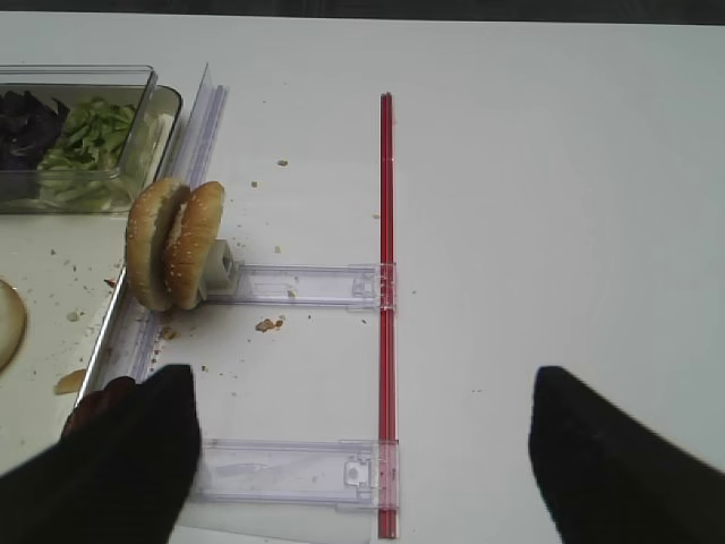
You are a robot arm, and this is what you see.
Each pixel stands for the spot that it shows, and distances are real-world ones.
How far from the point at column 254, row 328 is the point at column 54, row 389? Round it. The direct distance between the point at column 54, row 389 and the point at column 254, row 328 works out to 13 cm.
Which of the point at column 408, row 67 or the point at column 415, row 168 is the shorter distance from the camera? Checking the point at column 408, row 67 against the point at column 415, row 168, the one with less depth is the point at column 415, row 168.
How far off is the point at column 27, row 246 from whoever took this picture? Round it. The point at column 27, row 246 appears at a camera distance of 43 cm.
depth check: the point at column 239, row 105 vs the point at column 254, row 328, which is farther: Between the point at column 254, row 328 and the point at column 239, row 105, the one that lies farther from the camera is the point at column 239, row 105.
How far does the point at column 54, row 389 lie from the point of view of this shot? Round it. As far as I can tell, the point at column 54, row 389 is 36 cm from the camera.
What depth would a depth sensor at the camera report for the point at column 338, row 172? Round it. The camera's distance to the point at column 338, row 172 comes out to 48 cm.
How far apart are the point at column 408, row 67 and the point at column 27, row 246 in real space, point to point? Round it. As the crow flies, the point at column 408, row 67 to the point at column 27, row 246 is 39 cm.
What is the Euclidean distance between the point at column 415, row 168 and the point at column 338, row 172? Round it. Straight-line distance, the point at column 415, row 168 to the point at column 338, row 172: 7 cm.
